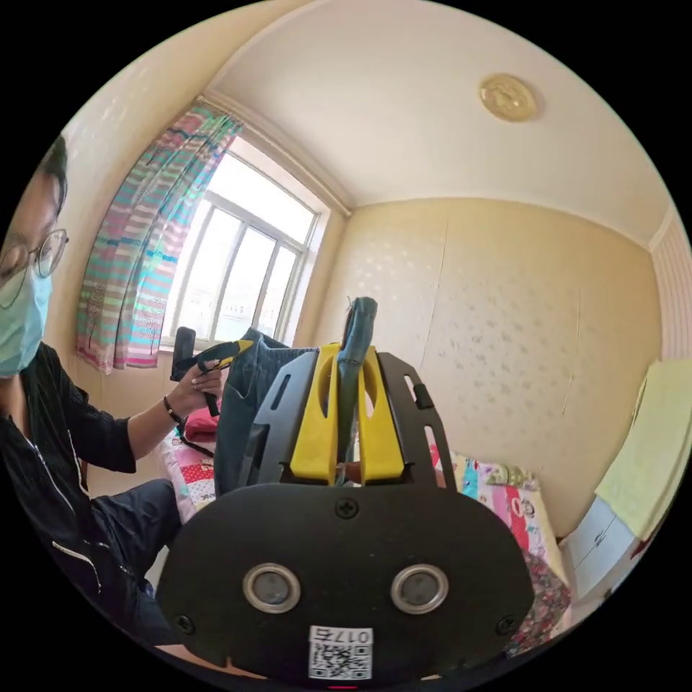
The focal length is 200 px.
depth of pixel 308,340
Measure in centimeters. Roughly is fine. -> That's 262 cm.
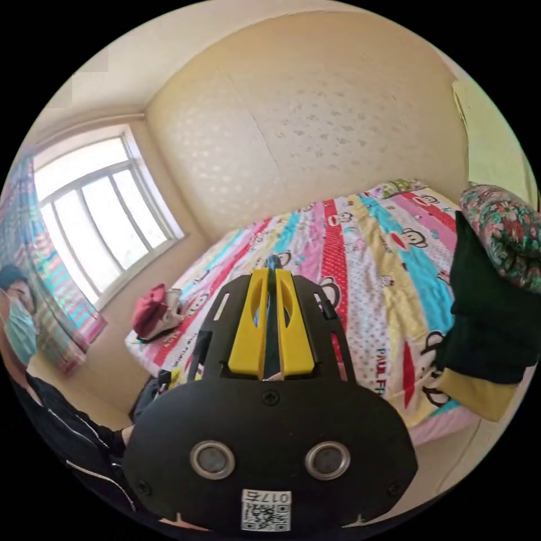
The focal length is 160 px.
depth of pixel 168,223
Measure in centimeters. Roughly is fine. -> That's 191 cm.
